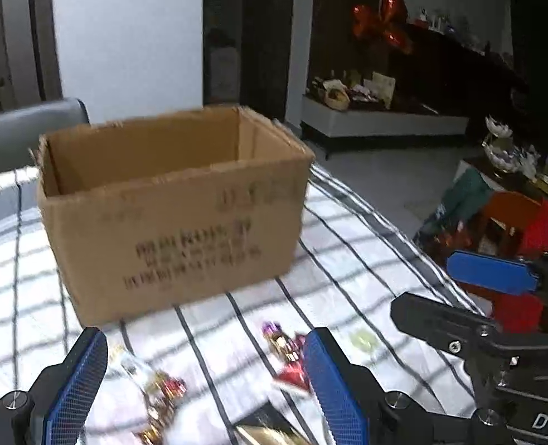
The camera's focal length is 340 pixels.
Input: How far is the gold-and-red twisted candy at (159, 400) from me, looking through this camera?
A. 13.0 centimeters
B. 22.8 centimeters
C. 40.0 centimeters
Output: B
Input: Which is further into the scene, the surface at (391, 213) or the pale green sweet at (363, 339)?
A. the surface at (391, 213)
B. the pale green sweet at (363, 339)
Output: A
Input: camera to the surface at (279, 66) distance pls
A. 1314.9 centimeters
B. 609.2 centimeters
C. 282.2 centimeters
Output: C
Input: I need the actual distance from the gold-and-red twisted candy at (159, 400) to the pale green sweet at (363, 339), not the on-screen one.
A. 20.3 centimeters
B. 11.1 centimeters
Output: A
